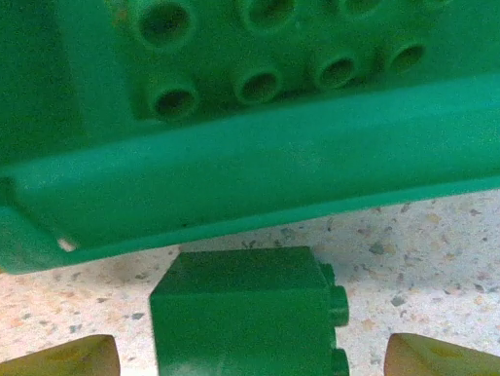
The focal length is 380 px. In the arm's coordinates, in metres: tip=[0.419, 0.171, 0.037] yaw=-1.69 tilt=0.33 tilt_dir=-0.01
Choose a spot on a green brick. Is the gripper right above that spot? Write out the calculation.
Green brick: pixel (244, 335)
Where the gripper would land: (251, 353)
Error right in the image ≈ -0.001 m
Error up in the image ≈ 0.010 m
Image right, in the arm's axes = (cos(yaw), sin(yaw)) = (cos(-1.69), sin(-1.69)) = (-0.119, -0.993)
Image up, in the arm's axes = (-sin(yaw), cos(yaw)) = (0.993, -0.119)
Move = error right × image right + error up × image up = -0.001 × (-0.119, -0.993) + 0.010 × (0.993, -0.119) = (0.010, 0.000) m
Target = tip + move = (0.419, 0.171) + (0.010, 0.000) = (0.429, 0.171) m
Length of the move = √(0.010² + 0.000²) = 0.010 m
Lined up (within 0.02 m)? 0.010 < 0.02, so yes
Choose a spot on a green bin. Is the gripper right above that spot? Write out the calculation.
Green bin: pixel (225, 189)
Where the gripper would land: (251, 353)
Error right in the image ≈ -0.004 m
Error up in the image ≈ 0.042 m
Image right, in the arm's axes = (cos(yaw), sin(yaw)) = (cos(-1.69), sin(-1.69)) = (-0.119, -0.993)
Image up, in the arm's axes = (-sin(yaw), cos(yaw)) = (0.993, -0.119)
Move = error right × image right + error up × image up = -0.004 × (-0.119, -0.993) + 0.042 × (0.993, -0.119) = (0.042, -0.001) m
Target = tip + move = (0.419, 0.171) + (0.042, -0.001) = (0.461, 0.170) m
Length of the move = √(0.042² + (-0.001)²) = 0.042 m
Lined up (within 0.02 m)? 0.042 ≥ 0.02, so no
